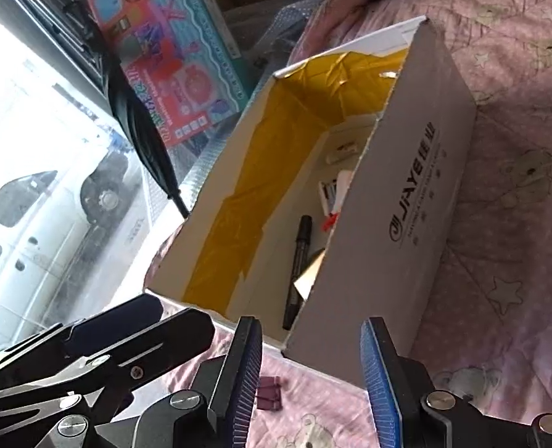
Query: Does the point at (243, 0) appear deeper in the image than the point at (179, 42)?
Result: yes
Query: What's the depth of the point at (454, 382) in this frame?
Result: 22.5cm
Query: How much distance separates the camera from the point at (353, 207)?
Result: 22.0cm
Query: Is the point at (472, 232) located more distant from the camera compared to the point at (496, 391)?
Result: yes
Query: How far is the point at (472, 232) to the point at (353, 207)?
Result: 13.2cm
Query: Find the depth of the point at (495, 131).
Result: 31.6cm
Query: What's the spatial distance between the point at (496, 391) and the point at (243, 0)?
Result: 102.8cm
